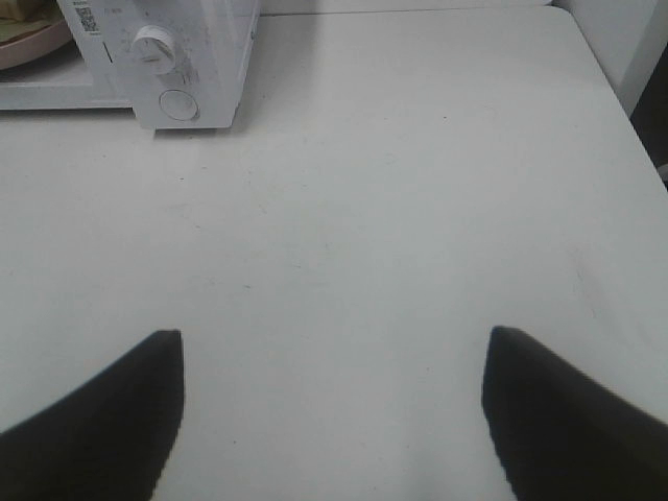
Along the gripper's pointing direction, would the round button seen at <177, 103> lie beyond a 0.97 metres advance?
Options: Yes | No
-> No
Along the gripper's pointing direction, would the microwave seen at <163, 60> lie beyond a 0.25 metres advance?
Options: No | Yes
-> Yes
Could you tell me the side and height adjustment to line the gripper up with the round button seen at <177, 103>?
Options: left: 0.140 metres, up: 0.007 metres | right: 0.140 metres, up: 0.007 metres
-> left: 0.140 metres, up: 0.007 metres
